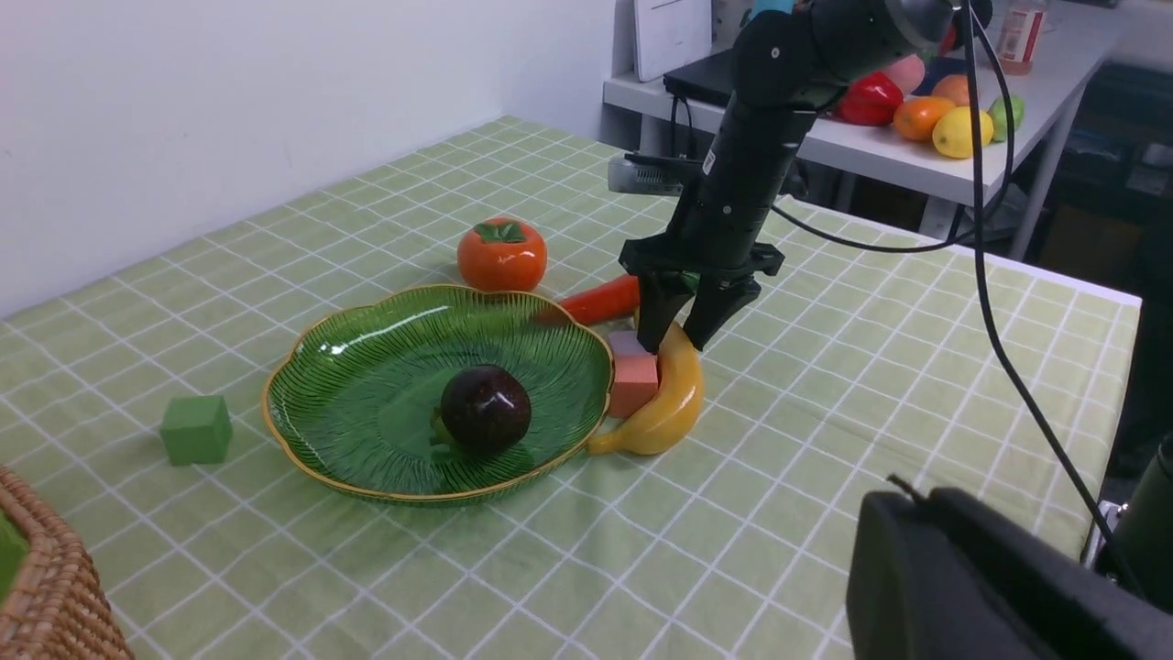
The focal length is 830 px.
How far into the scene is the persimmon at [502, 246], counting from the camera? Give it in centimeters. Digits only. 67.5
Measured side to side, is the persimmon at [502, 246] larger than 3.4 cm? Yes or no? yes
